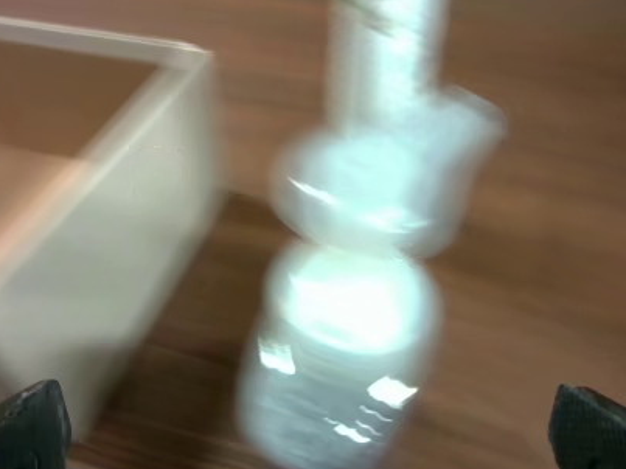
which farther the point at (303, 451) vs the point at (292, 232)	point at (292, 232)
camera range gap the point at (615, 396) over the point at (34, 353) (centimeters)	5.0
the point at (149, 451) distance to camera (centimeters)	22.9
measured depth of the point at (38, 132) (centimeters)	35.7
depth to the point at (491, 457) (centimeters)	22.6
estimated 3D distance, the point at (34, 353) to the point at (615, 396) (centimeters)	26.3
